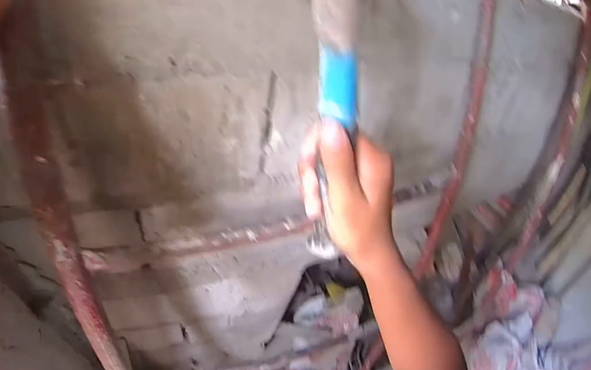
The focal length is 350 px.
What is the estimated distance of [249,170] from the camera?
0.514m

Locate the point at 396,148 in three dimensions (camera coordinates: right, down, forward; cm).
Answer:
(18.3, -6.0, 61.5)

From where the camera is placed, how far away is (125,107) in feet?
1.167

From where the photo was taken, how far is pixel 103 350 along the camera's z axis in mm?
430

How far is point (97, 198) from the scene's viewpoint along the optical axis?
442 millimetres

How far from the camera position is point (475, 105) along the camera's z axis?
1.641 feet

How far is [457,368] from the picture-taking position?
1.014 ft

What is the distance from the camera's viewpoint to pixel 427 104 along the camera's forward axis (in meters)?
0.564

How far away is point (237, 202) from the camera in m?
0.562

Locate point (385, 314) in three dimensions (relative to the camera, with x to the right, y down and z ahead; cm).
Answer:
(8.9, 12.0, 30.9)

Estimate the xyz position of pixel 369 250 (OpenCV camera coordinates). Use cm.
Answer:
(5.8, 5.0, 26.6)

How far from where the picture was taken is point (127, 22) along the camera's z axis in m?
0.287
